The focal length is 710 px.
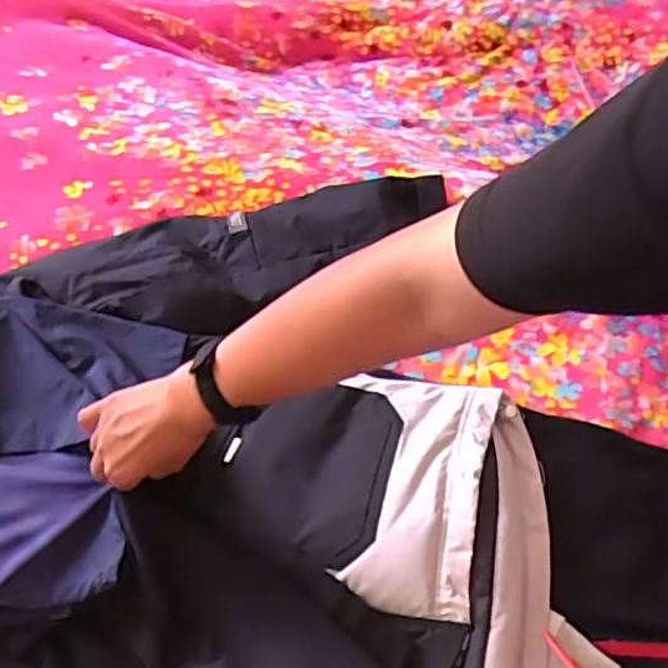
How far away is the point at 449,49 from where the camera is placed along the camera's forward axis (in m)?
1.244

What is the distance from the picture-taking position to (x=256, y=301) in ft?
2.625

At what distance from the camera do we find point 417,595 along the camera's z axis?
594mm

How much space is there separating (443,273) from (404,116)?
86.4 cm

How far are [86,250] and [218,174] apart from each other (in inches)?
8.28

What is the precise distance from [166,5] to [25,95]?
13.67 inches

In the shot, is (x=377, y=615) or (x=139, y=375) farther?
(x=139, y=375)

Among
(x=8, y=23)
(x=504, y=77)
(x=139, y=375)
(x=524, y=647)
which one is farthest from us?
(x=504, y=77)

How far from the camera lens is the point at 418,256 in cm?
37.2

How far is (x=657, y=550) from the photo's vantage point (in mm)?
668

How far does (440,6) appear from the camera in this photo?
1.289m

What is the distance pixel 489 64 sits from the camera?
4.035 ft

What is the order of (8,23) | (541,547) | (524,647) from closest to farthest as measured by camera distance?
1. (524,647)
2. (541,547)
3. (8,23)

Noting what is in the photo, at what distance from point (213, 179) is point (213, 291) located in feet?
0.659

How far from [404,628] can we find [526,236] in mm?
403

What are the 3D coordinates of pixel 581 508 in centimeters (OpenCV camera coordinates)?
(24.3, 17.1, 67.7)

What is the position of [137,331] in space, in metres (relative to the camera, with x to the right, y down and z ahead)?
(-0.206, -0.001, 0.750)

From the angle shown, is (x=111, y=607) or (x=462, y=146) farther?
(x=462, y=146)

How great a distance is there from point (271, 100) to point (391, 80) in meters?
0.266

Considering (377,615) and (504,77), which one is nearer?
(377,615)

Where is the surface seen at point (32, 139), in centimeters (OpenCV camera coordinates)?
(-40.1, -25.7, 97.6)

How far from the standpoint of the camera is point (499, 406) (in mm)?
713

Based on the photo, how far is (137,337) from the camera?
0.747 metres
